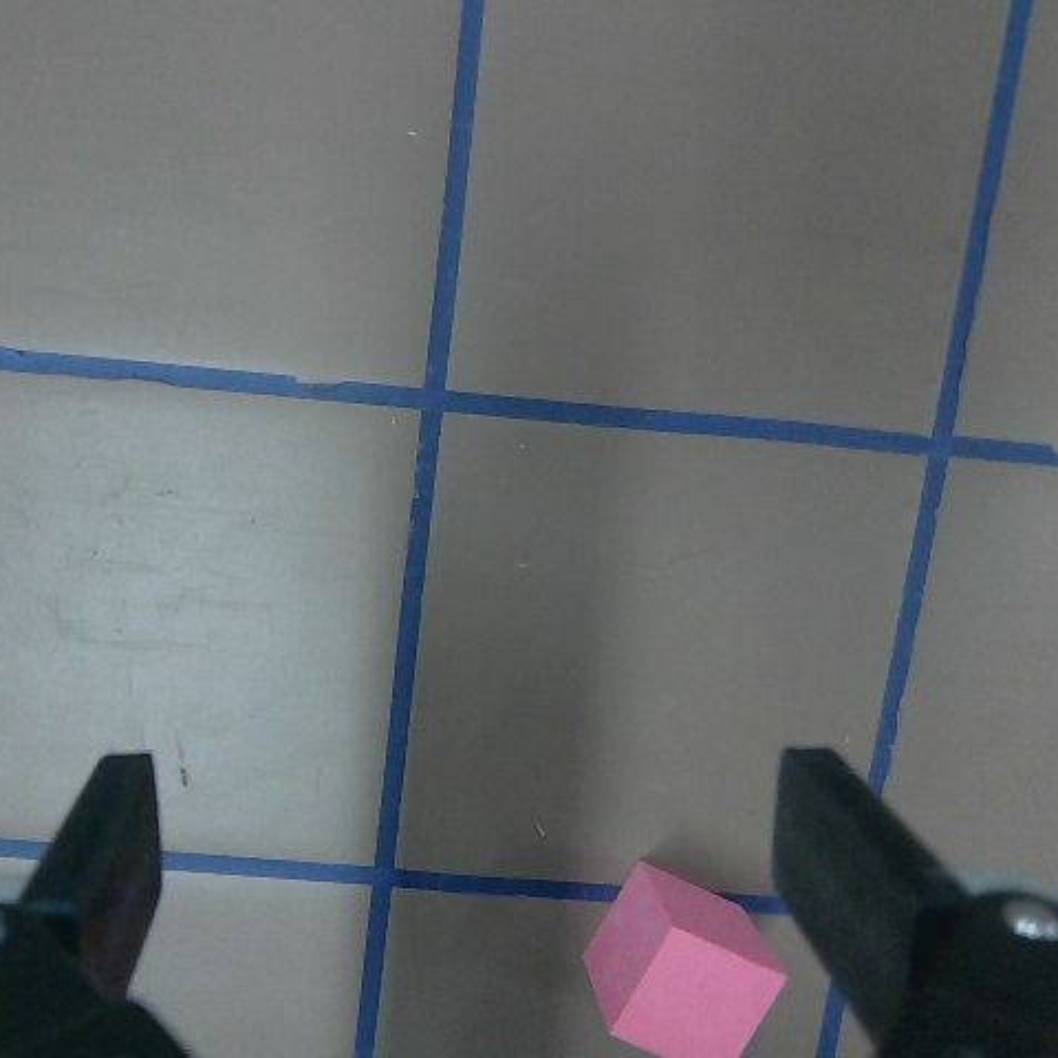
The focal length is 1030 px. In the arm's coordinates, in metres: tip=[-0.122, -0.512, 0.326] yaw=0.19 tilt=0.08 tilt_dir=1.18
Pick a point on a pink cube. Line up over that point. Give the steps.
Pink cube: at (688, 979)
Spot straight below the gripper: (402, 510)
Gap right in the picture: about 0.124 m
Gap up in the picture: about -0.209 m
Picture right, in the arm's axes = (cos(yaw), sin(yaw)) = (cos(0.19), sin(0.19)) = (0.982, 0.189)
Picture up, in the arm's axes = (-sin(yaw), cos(yaw)) = (-0.189, 0.982)
Move = gap right * picture right + gap up * picture up = 0.124 * (0.982, 0.189) + (-0.209) * (-0.189, 0.982) = (0.161, -0.182) m
New position = tip + move = (-0.122, -0.512) + (0.161, -0.182) = (0.039, -0.694) m
Distance to move = sqrt(0.161^2 + (-0.182)^2) = 0.243 m
Already lined up (within 0.02 m)? 0.243 >= 0.02, so no
